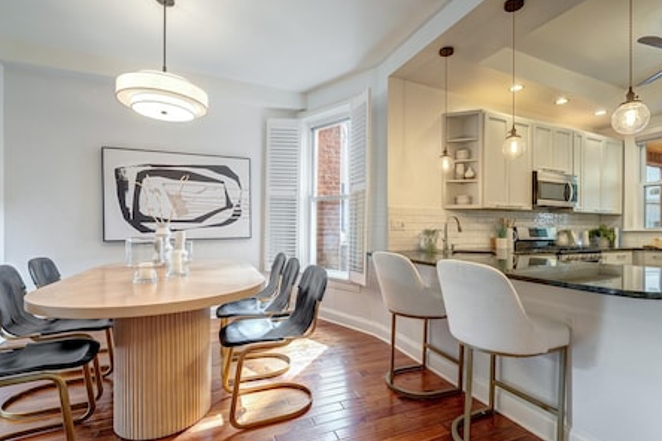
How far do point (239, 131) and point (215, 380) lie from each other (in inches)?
116

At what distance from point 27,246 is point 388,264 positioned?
12.1 ft

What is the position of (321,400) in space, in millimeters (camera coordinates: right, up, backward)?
(-43, -1181, -2180)

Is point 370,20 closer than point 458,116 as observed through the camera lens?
Yes

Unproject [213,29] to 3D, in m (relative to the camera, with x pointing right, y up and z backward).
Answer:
(-0.98, 1.66, -3.11)

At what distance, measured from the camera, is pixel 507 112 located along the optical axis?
413 centimetres

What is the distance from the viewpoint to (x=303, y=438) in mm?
1782

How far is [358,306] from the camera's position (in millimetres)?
3712

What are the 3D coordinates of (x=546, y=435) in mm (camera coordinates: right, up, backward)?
(1158, -1149, -1654)

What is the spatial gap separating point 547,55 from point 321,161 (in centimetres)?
267

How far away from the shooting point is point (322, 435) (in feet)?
5.90

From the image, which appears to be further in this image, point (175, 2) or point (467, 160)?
point (467, 160)

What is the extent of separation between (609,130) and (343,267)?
181 inches

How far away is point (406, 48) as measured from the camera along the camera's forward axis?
10.0ft

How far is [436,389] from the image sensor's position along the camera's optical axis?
7.39 ft

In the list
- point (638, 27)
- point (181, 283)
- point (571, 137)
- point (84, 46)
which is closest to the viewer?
point (181, 283)

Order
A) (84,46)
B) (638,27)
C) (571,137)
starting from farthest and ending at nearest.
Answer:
(571,137) → (84,46) → (638,27)

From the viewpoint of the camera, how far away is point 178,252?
7.54ft

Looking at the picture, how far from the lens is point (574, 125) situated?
473 cm

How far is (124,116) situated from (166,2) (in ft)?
5.45

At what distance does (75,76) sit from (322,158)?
267 cm

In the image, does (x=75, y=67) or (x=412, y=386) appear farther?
(x=75, y=67)

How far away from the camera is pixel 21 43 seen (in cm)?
351
